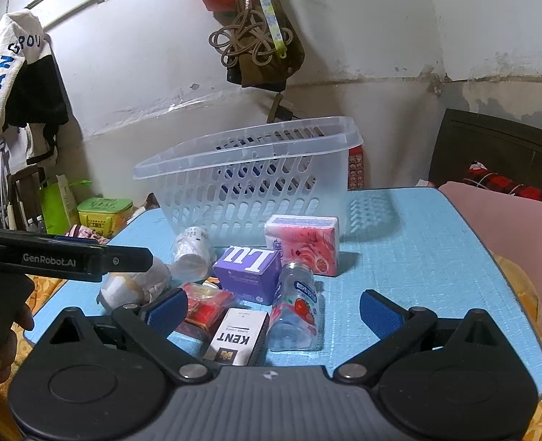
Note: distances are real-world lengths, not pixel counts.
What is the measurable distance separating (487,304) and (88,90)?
1.45 meters

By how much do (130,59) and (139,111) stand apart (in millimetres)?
249

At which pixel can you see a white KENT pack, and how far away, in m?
[238,337], 0.183 m

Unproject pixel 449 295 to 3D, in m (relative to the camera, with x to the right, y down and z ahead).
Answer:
(0.153, 0.063, 0.190)

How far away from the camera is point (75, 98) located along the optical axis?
0.94 m

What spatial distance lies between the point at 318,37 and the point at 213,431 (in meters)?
1.21

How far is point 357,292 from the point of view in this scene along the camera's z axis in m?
0.23

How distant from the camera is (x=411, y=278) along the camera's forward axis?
0.22 meters

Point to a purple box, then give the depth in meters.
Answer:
(248, 273), 0.220 meters

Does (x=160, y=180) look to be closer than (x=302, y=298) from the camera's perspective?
No

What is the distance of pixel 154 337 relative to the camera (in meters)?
0.07

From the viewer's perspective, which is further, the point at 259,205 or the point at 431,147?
the point at 431,147

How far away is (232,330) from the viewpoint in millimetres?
191

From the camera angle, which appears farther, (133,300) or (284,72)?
(284,72)

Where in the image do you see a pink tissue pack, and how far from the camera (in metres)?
[303, 244], 0.246 metres

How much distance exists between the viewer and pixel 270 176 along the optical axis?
263 millimetres

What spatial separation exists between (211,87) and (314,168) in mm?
936

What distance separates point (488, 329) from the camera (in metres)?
0.06

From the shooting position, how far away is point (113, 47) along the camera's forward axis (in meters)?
0.87

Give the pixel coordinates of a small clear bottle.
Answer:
(295, 308)

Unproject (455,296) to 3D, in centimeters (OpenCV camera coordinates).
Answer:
(15.8, 6.4, 18.6)
